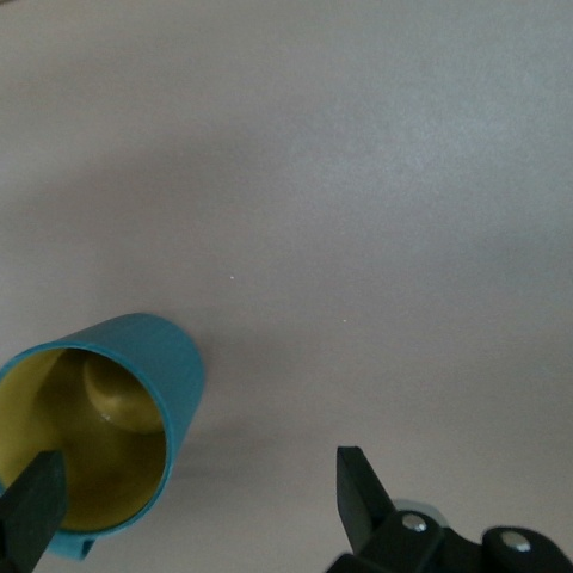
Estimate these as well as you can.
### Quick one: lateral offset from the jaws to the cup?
left: 6.0cm

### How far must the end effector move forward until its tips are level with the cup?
9.8cm

